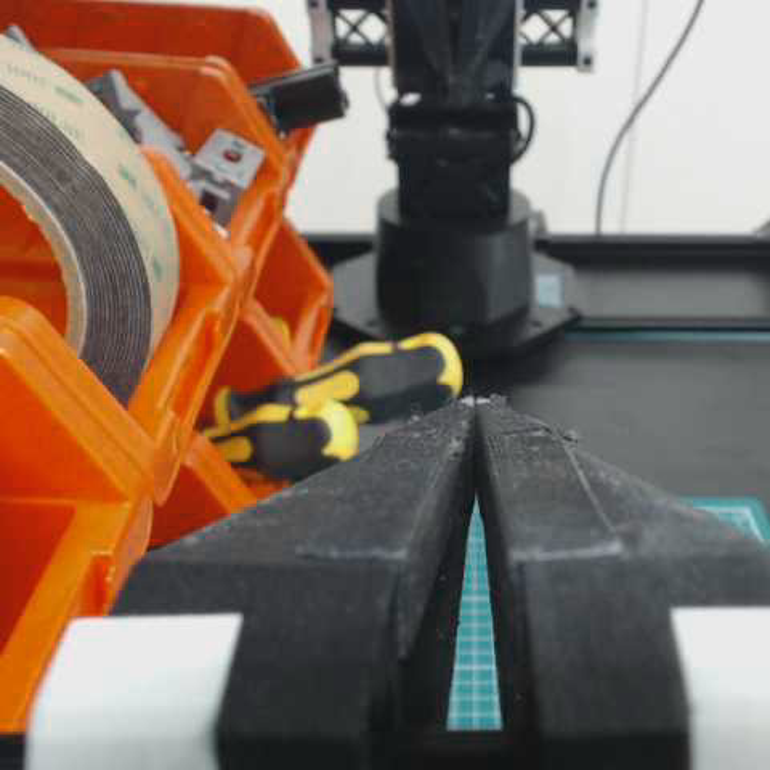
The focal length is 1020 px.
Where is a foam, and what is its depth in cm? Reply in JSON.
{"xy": [89, 241], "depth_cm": 24.1}
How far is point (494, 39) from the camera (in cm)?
66.3
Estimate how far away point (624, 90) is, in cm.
186.9
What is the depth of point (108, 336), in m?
0.255
